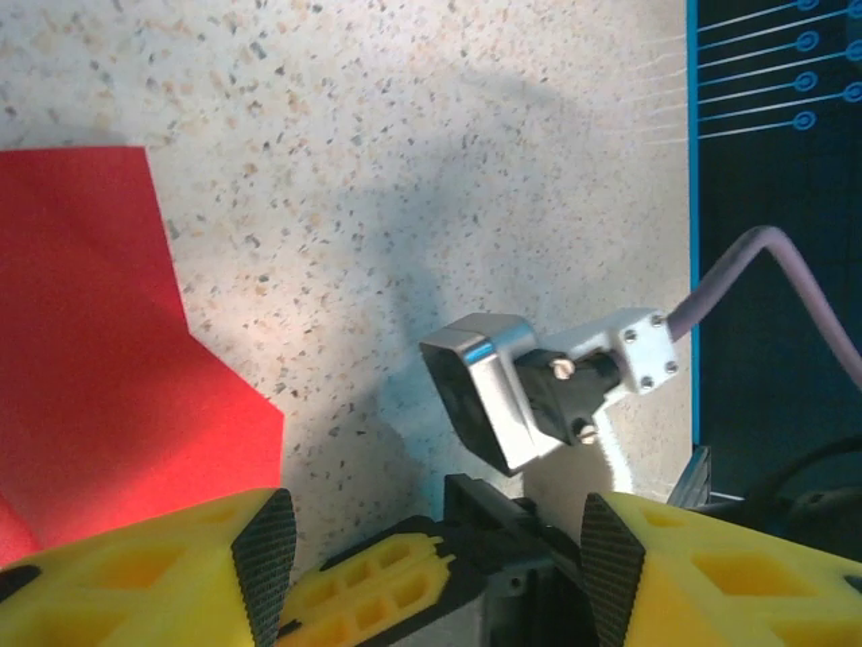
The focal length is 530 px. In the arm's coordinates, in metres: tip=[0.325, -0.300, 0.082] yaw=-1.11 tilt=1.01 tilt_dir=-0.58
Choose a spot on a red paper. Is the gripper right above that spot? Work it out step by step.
Red paper: at (127, 425)
Going straight down, the gripper lands at: (216, 448)
Offset right in the picture: about -0.021 m
Offset up in the picture: about 0.011 m
Picture right, in the arm's axes = (cos(yaw), sin(yaw)) = (cos(-1.11), sin(-1.11)) = (0.445, -0.896)
Picture up, in the arm's axes = (-sin(yaw), cos(yaw)) = (0.896, 0.445)
Move = offset right * picture right + offset up * picture up = -0.021 * (0.445, -0.896) + 0.011 * (0.896, 0.445) = (0.001, 0.024) m
Goal = tip + move = (0.325, -0.300) + (0.001, 0.024) = (0.326, -0.276) m
Length of the move = sqrt(0.001^2 + 0.024^2) = 0.024 m
Lined up (within 0.02 m)? 0.024 >= 0.02, so no
